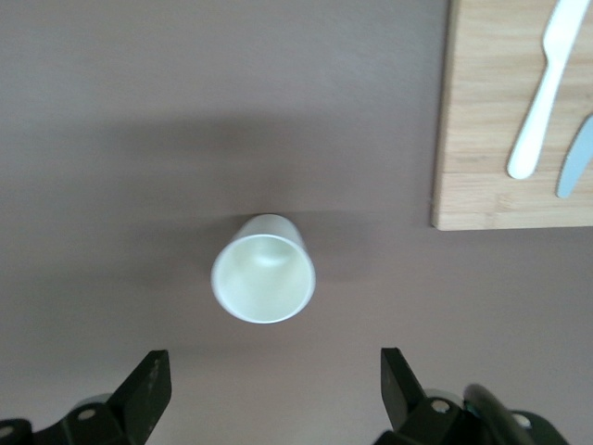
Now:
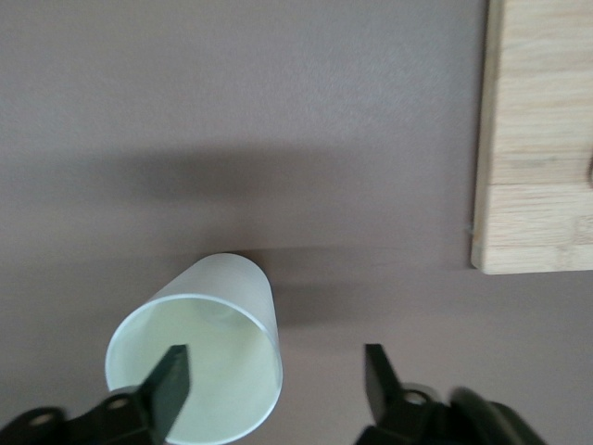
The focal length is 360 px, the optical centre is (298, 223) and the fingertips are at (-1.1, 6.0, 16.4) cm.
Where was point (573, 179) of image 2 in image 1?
[496, 170]
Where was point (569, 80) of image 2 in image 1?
[494, 107]
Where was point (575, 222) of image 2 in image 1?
[497, 197]
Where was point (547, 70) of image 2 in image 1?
[480, 101]
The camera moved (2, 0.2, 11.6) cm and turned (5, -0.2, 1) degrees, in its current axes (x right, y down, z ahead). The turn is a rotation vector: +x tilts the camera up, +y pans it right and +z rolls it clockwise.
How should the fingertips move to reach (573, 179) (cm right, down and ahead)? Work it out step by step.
In image 1: (496, 170)
Lens distortion: small
Without the rotation = (496, 170) rotated by (-5, 0.2, -1) degrees = (495, 198)
Shift in x = 495 − 573 = -78 px
Pixels from centre = 495 − 298 = 197 px
Depth = (focal length × move right − pixels from centre × move ahead) ÷ shift = (360 × 2 − 197 × 11.6) ÷ (-78) = (720 − 2285.2) ÷ (-78) = -1565.2 ÷ (-78) = 20.1 cm
Right of the camera ≈ 15.5 cm
Down from the camera ≈ -2.5 cm
Offset = (right, down, depth) − fingertips = (15.5, -2.5, 20.1) − (-1.1, 6.0, 16.4) = (16.6, -8.5, 3.7) cm
Would the fingertips close on that exact spot? no
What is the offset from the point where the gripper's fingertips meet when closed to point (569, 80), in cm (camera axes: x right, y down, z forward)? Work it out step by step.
In image 1: (494, 107)
Lens distortion: small
Without the rotation = (494, 107) rotated by (-5, 0.2, -1) degrees = (489, 137)
Shift in x = 489 − 569 = -80 px
Pixels from centre = 489 − 298 = 191 px
Depth = (focal length × move right − pixels from centre × move ahead) ÷ shift = (360 × 2 − 191 × 11.6) ÷ (-80) = (720 − 2215.6) ÷ (-80) = -1495.6 ÷ (-80) = 18.7 cm
Right of the camera ≈ 14.2 cm
Down from the camera ≈ -7.6 cm
Offset = (right, down, depth) − fingertips = (14.2, -7.6, 18.7) − (-1.1, 6.0, 16.4) = (15.3, -13.6, 2.3) cm
Would the fingertips close on that exact spot? no
